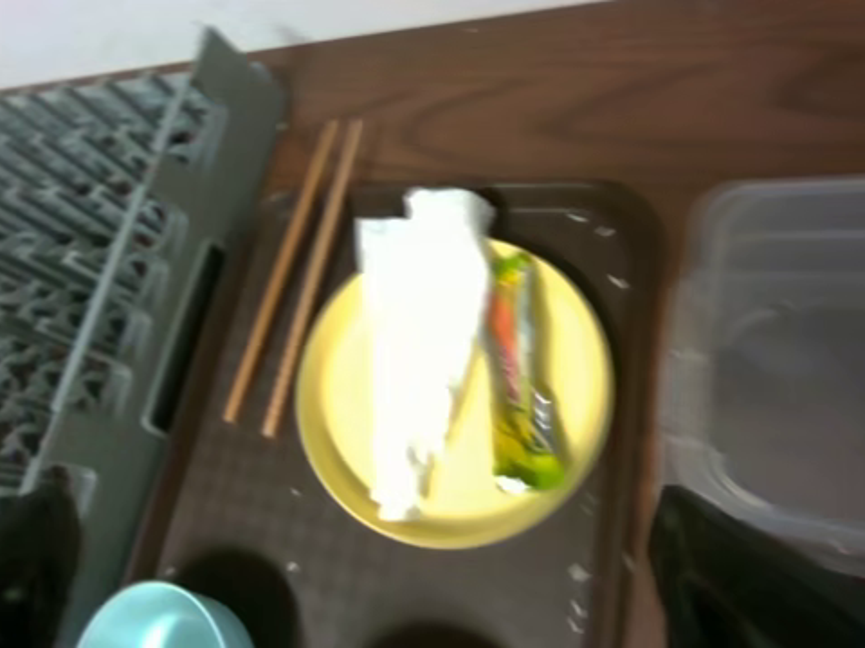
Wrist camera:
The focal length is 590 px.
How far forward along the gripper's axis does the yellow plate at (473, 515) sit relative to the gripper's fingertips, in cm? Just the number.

17.7

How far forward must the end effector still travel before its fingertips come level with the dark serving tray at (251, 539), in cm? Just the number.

21.4

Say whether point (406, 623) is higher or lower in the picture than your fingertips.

lower

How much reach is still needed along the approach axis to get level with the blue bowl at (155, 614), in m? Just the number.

0.185

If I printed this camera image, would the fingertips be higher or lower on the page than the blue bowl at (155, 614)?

higher

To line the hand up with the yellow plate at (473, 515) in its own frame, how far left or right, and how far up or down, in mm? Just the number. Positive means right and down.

(+63, +159)

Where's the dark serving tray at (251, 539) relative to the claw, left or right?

left

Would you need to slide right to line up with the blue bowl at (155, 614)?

no

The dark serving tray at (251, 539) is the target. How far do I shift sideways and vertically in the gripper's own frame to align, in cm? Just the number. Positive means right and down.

(-7.0, +21.5)

